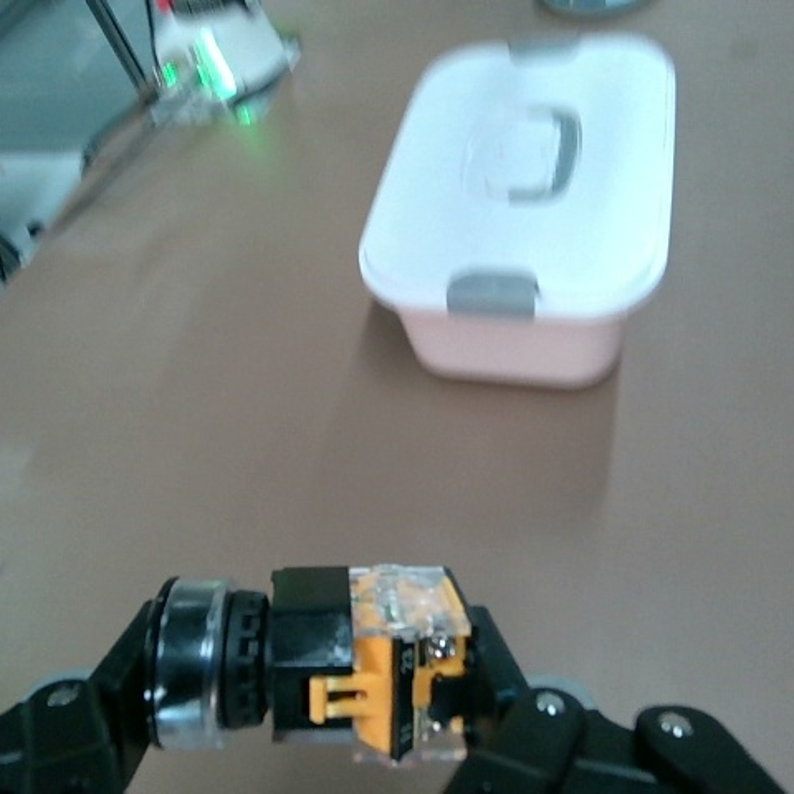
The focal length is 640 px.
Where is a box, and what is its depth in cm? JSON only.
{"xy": [516, 239], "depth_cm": 49.4}
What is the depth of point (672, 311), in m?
0.603
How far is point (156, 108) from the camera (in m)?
1.022
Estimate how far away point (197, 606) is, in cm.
13.4
